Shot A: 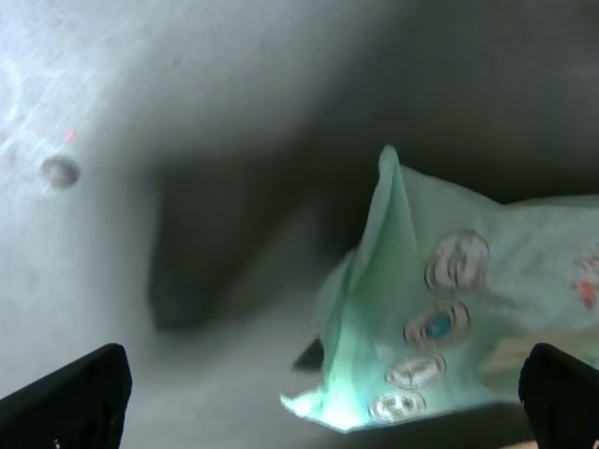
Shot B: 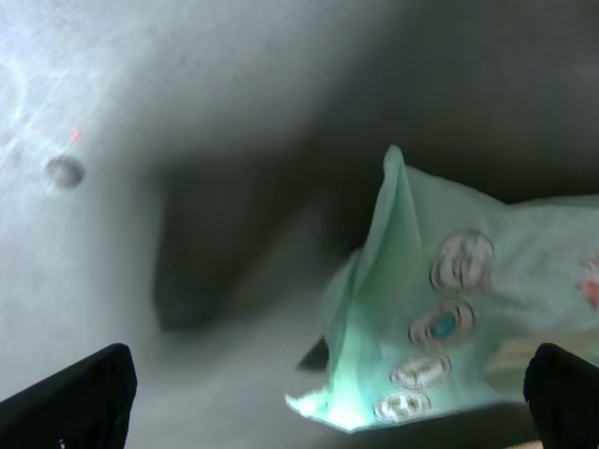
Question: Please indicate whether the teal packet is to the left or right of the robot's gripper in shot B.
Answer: right

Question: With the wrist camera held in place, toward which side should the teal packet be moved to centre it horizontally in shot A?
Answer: left

